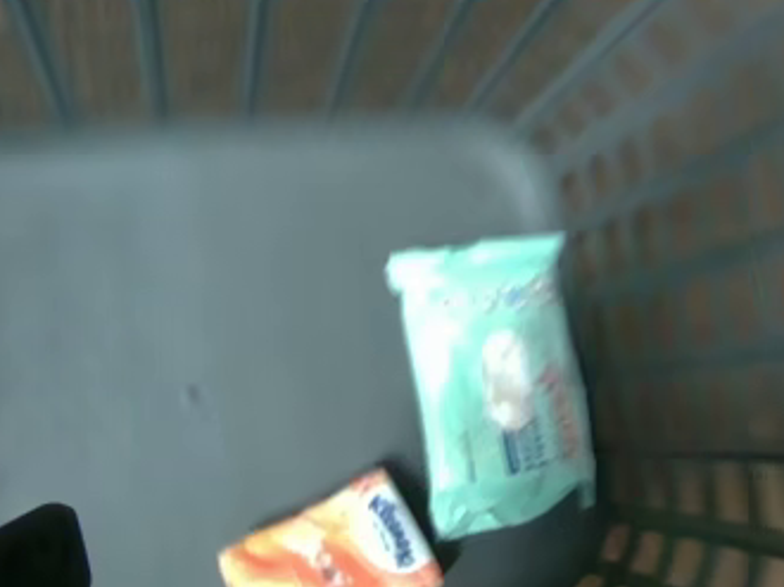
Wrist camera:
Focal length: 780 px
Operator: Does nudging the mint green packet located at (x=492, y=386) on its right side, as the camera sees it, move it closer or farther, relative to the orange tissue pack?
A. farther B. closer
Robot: B
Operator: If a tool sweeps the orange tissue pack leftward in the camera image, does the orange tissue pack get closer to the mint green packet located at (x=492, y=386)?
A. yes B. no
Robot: B
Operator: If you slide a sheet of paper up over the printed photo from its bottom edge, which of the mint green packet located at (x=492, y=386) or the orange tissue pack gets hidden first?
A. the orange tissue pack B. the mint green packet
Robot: A
